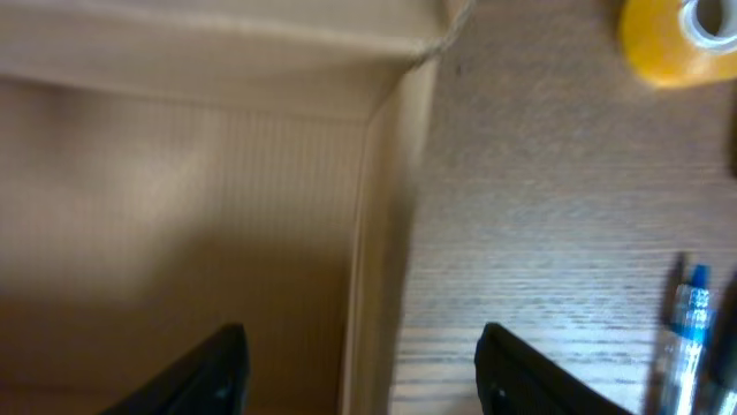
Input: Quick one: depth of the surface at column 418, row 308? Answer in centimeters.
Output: ~16.9 cm
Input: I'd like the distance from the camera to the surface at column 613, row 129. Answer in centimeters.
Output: ~16.1 cm
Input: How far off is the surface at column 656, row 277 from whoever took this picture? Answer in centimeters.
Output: ~17.2 cm
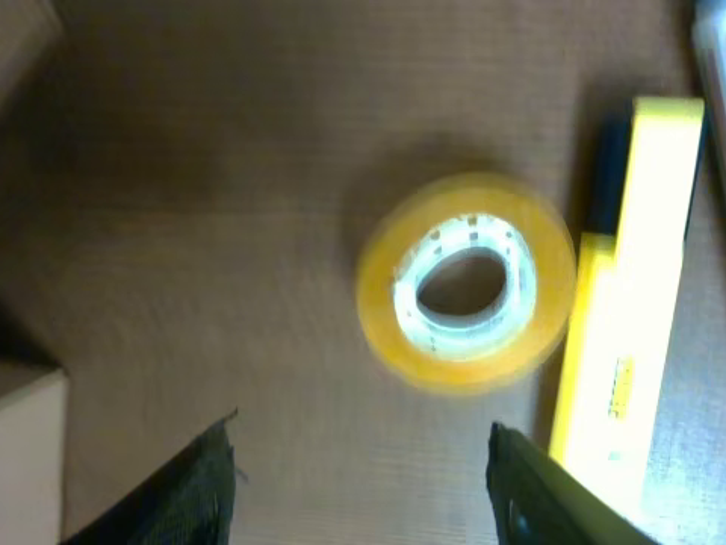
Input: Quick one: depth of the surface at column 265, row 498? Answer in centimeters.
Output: ~16.7 cm
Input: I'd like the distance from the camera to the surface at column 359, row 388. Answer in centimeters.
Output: ~15.6 cm
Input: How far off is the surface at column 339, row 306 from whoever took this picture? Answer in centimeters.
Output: ~15.2 cm
